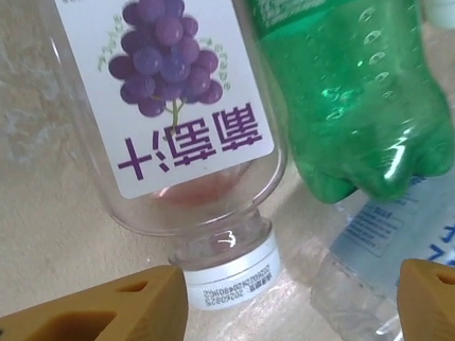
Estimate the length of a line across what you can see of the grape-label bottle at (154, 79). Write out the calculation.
Real size ≈ 6.0 cm
Edge pixels: (72, 107), (247, 49)
Apparent size = √((247 − 72)² + (107 − 49)²) = 184 px
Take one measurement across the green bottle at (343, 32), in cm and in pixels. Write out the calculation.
Real size ≈ 5.6 cm
Edge pixels: (264, 54), (419, 12)
Apparent size = √((419 − 264)² + (54 − 12)²) = 161 px
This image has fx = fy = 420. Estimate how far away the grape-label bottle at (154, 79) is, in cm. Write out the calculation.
Depth = focal length × real size / apparent size = 420 × 6.0 / 184 = 13.7 cm
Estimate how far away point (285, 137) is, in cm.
16.0
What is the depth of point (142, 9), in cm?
13.1
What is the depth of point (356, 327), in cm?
15.4
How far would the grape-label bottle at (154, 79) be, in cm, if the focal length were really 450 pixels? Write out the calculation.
Depth = focal length × real size / apparent size = 450 × 6.0 / 184 = 14.7 cm
